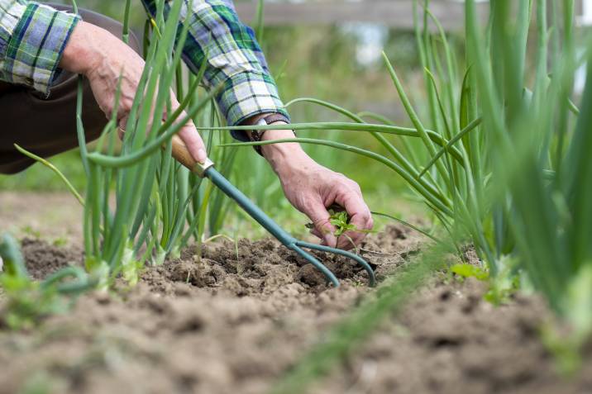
depth to the long handled garden tool near (260,215) (cm):
100
